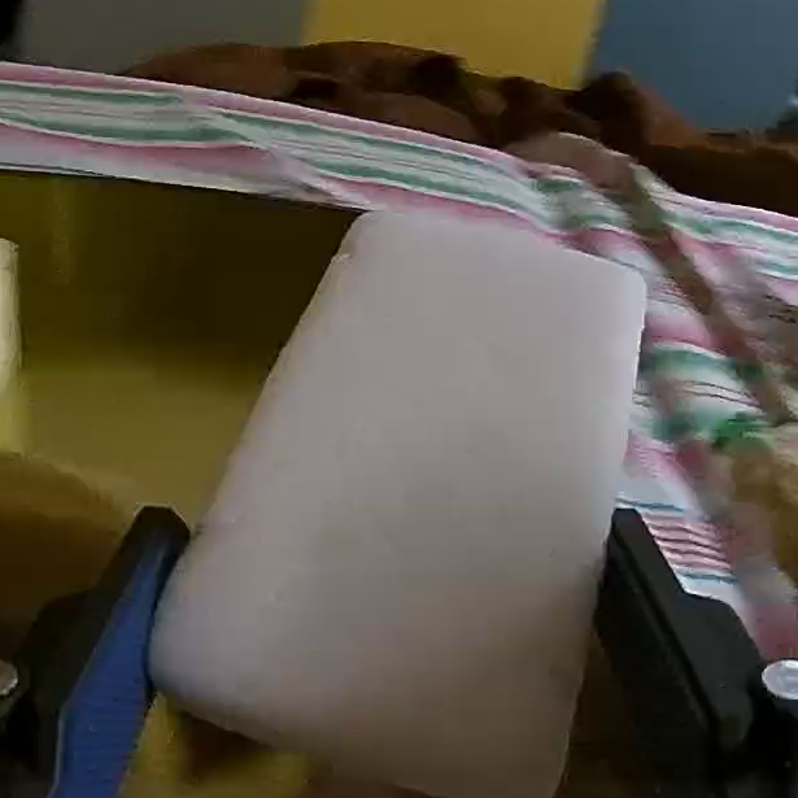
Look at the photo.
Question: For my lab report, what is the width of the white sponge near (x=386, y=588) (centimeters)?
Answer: 5.7 centimeters.

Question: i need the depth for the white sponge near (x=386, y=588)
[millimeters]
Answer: 105 millimeters.

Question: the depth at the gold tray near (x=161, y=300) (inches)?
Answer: 12.5 inches.

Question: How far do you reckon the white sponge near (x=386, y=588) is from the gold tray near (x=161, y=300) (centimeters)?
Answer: 23.6 centimeters.

